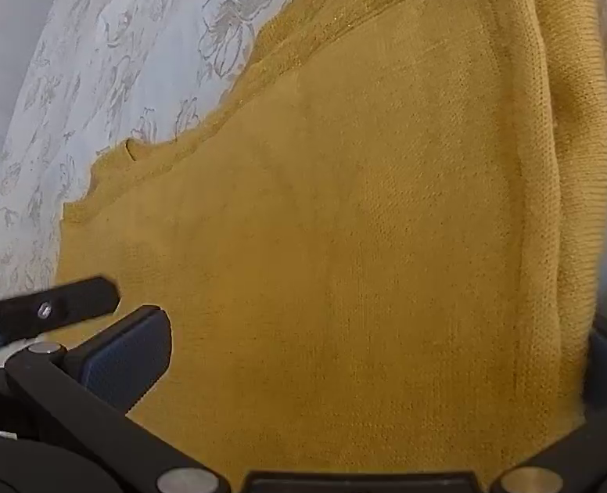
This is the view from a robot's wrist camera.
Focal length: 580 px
pixel <477, 301> distance to camera (cm): 12.7
camera-to-pixel <544, 241> distance (cm): 11.6
depth at pixel <232, 30> (cm): 28.4
measured depth of pixel <127, 379> (cm): 11.3
